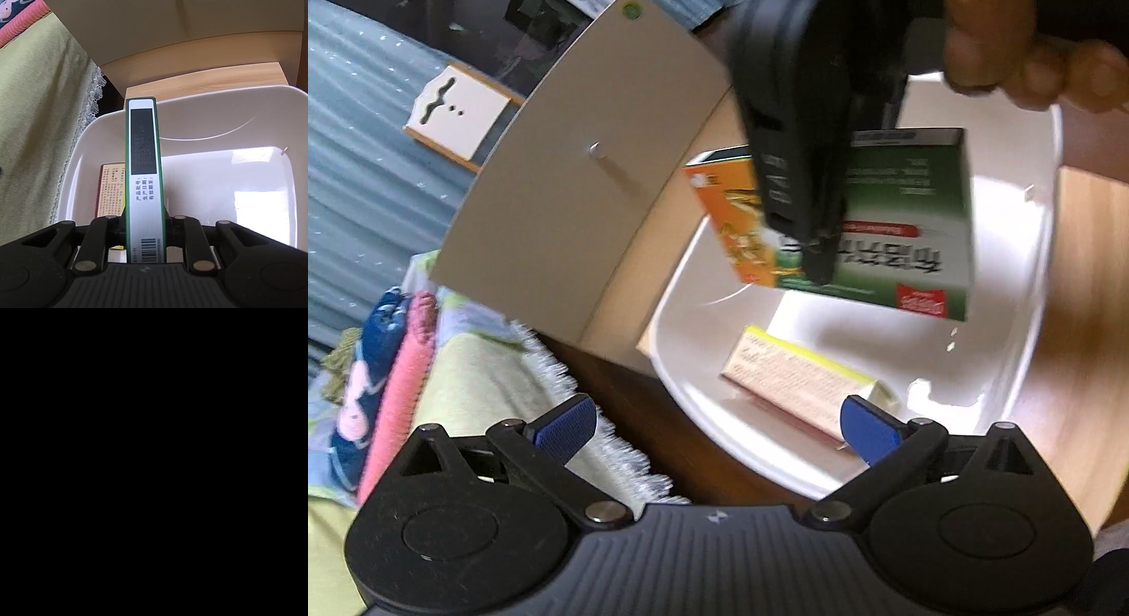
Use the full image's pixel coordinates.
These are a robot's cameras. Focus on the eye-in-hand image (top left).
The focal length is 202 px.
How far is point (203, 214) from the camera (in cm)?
24.4
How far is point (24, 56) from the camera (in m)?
0.340
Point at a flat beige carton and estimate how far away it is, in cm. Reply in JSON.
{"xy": [110, 189], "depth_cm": 23.3}
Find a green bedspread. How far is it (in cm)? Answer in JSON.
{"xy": [0, 121], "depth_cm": 28.8}
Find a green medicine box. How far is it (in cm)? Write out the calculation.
Location: (143, 175)
Edge pixels: (125, 181), (161, 179)
Size in the image = sqrt((161 - 125)**2 + (181 - 179)**2) = 36 px
Real size ~ 1.7 cm
Distance from the camera = focal length * real size / size in the image = 202 * 1.7 / 36 = 9.5 cm
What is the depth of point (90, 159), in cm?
24.5
